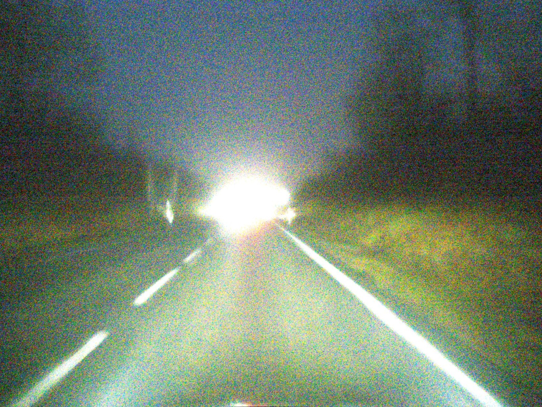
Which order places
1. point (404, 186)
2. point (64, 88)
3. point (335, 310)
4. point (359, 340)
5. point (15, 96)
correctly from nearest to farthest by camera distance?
1. point (359, 340)
2. point (335, 310)
3. point (404, 186)
4. point (15, 96)
5. point (64, 88)

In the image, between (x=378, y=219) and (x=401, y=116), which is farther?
(x=401, y=116)

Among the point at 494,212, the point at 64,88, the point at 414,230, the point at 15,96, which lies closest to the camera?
the point at 494,212

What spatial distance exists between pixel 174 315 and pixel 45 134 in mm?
23198

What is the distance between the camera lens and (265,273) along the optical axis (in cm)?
1179

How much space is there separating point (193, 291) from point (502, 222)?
1059 cm

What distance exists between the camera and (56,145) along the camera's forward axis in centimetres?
3082

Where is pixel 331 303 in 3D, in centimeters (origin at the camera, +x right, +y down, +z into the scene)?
(92, 146, 837)

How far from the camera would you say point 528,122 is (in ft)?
51.6

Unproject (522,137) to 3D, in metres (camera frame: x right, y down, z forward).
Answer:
(7.47, -1.85, 16.30)

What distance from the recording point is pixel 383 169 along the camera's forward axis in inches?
1212

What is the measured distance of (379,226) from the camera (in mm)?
26921

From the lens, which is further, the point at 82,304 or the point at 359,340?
the point at 82,304

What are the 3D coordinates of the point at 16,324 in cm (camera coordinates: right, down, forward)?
(-320, 145, 687)

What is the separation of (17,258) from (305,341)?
10974mm

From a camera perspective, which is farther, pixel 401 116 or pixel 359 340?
pixel 401 116

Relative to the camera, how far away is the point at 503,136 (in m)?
17.1

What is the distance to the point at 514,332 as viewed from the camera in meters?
7.14

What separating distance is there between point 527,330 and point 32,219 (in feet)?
65.8

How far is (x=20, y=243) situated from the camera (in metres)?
18.7

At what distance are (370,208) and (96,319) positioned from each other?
30199 millimetres

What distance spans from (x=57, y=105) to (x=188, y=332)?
33.2 meters

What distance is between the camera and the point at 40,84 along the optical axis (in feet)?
125
